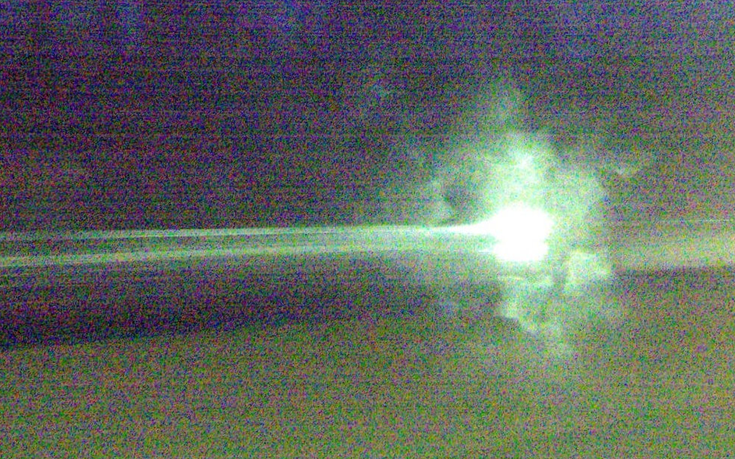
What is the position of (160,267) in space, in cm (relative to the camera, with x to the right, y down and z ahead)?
(-488, 84, 1792)

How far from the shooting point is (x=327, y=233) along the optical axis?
38.3 metres

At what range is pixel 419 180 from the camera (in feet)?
156

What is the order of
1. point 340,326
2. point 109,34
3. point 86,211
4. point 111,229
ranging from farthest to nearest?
point 109,34 → point 86,211 → point 111,229 → point 340,326

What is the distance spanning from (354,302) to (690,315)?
1.94m

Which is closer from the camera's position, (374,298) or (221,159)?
(374,298)

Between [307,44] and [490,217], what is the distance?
23.3 metres

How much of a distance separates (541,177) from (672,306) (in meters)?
52.4

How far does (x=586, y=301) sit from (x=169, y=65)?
39273 mm

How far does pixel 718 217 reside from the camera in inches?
235

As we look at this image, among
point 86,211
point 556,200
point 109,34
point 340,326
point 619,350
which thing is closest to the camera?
point 340,326

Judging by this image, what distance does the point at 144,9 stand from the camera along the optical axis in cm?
5755

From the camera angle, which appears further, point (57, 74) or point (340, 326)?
point (57, 74)

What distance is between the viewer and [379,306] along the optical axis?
3.80 metres

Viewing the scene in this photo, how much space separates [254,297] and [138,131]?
117 ft

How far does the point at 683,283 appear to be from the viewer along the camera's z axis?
196 inches

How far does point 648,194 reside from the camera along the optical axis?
6148 cm

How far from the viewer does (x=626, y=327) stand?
3.84 m

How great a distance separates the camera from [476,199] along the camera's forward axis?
1973 inches

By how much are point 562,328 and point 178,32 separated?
38.2 metres

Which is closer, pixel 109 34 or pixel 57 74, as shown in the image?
pixel 57 74

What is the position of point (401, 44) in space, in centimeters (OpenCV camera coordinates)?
(290, -1531, 6273)

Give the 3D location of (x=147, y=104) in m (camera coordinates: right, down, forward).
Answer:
(-11.99, -6.61, 40.90)
